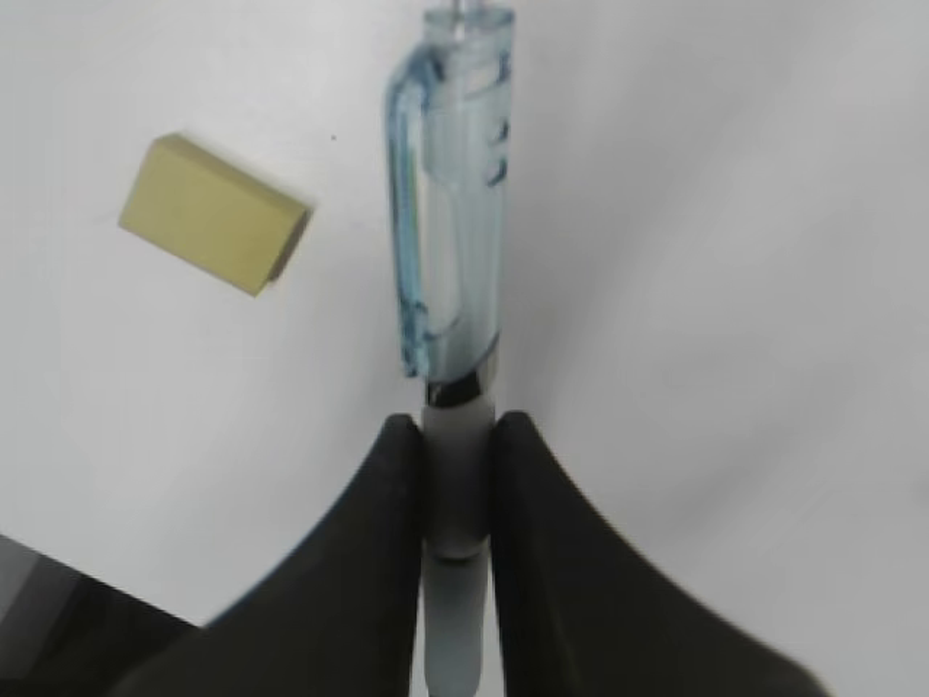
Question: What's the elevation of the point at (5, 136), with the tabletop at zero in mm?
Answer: 0

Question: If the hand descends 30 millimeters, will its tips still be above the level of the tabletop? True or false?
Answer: true

